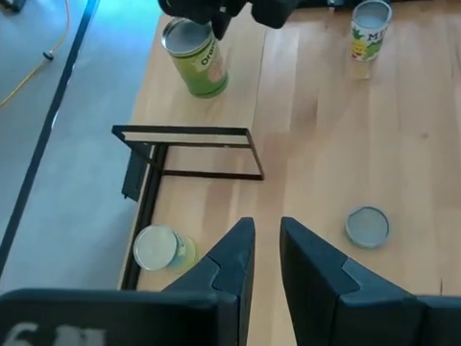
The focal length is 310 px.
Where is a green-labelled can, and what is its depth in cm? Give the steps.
Location: (189, 41)
Endpoints: (177, 67), (217, 44)
Size in the image = √((217 − 177)² + (67 − 44)²) = 46 px
Real size ≈ 6.1 cm
Distance from the camera = focal length × real size ÷ size in the image = 310 × 6.1 ÷ 46 = 41.1 cm
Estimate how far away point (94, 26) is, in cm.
210.1
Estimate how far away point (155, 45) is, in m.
0.54
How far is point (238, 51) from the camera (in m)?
0.50
